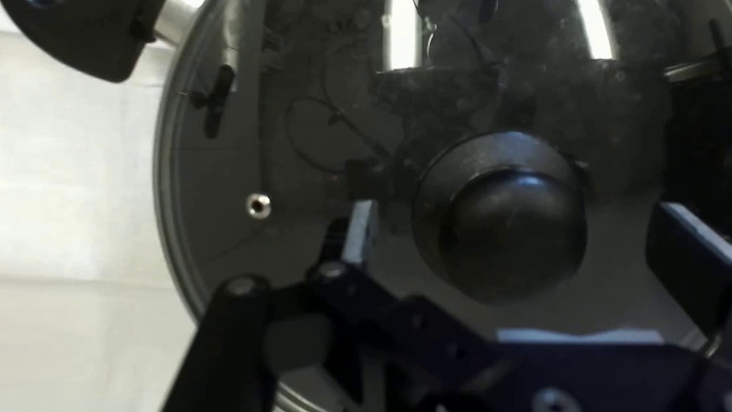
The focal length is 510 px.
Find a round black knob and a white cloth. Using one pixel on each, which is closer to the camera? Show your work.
Round black knob: pixel (514, 223), depth ≈ 14.4 cm
White cloth: pixel (82, 324), depth ≈ 34.1 cm
Depths: 14.4 < 34.1
Closer: round black knob
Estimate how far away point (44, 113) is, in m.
0.308
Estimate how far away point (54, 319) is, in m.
0.339
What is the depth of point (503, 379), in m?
0.077
